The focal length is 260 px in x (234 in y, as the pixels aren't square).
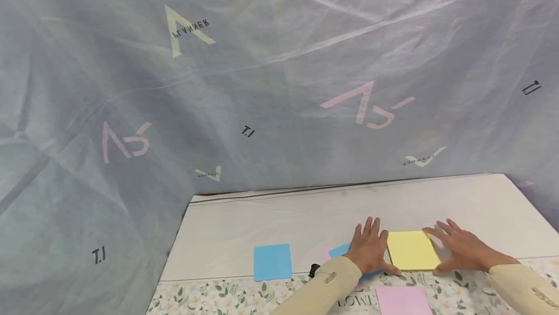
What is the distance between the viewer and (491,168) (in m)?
0.769

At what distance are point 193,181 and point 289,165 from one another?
14.01 inches

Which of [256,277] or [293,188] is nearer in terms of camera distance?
[256,277]

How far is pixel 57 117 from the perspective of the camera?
45.1 centimetres

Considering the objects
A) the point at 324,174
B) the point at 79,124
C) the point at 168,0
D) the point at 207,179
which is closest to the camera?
the point at 168,0

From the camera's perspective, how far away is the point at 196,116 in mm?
618

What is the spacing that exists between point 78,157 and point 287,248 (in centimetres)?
53.5

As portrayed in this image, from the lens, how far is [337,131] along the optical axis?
2.013ft

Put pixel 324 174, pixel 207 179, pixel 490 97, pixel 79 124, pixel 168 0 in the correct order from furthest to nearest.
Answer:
pixel 207 179 → pixel 324 174 → pixel 490 97 → pixel 79 124 → pixel 168 0

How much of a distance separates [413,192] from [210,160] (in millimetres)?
617

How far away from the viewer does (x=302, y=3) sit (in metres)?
0.393

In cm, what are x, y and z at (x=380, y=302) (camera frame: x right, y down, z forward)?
(22.2, 35.2, 58.0)

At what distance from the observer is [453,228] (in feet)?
2.075

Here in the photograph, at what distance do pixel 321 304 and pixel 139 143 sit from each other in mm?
597

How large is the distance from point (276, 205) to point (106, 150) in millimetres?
500

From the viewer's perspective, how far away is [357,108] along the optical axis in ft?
1.814

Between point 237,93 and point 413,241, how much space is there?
0.838 metres

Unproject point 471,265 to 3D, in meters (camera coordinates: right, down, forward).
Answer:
(0.372, 0.233, 0.514)

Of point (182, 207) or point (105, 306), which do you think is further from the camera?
point (182, 207)

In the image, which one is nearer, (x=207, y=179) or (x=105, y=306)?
(x=105, y=306)

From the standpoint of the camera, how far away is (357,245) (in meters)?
0.598

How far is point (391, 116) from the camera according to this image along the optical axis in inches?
22.66

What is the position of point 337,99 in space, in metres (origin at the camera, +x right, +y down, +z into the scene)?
(0.119, -0.134, 0.533)
